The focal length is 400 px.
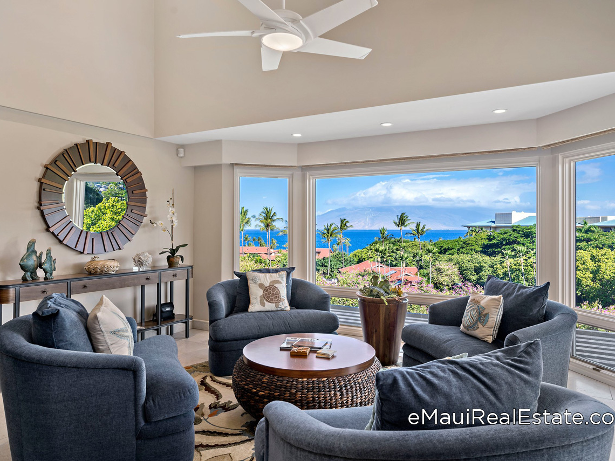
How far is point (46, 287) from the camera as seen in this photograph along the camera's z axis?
3566mm

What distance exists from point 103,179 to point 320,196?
2.53m

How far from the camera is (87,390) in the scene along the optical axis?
1.89 meters

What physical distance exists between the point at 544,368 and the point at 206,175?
4.32m

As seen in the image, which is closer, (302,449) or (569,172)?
(302,449)

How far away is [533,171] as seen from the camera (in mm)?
4166

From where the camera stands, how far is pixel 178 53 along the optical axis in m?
4.78

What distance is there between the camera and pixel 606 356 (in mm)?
3463

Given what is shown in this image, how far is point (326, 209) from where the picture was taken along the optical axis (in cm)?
526

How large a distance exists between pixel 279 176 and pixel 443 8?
2.79 meters

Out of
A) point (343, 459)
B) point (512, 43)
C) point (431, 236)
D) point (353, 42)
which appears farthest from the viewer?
point (431, 236)

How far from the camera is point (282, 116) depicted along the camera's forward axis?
4104 mm

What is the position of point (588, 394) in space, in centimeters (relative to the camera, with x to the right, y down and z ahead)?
(228, 133, 319)

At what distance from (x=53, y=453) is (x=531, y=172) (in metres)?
4.51

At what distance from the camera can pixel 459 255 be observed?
178 inches

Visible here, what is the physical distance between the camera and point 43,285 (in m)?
3.54

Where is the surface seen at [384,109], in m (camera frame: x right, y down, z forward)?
(0.71, -1.11, 3.67)

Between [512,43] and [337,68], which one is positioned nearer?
[512,43]

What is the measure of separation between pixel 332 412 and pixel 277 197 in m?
3.93

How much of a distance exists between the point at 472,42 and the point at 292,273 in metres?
3.25

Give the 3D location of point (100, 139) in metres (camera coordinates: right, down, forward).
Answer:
(-2.22, -0.98, 4.41)

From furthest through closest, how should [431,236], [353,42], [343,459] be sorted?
[431,236], [353,42], [343,459]
